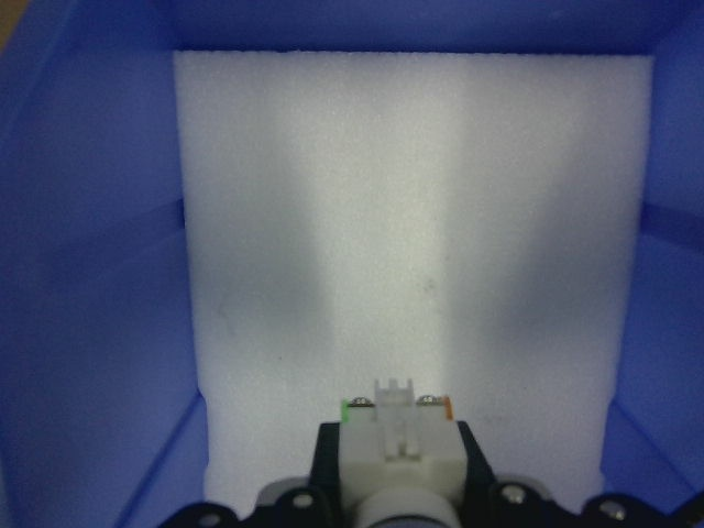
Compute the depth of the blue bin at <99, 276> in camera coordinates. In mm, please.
147
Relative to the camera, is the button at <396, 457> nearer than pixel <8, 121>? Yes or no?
No.
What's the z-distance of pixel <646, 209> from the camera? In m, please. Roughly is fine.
0.20
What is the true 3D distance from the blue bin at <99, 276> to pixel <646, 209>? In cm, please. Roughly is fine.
20
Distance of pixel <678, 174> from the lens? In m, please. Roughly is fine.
0.18
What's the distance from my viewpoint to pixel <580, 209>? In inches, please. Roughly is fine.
8
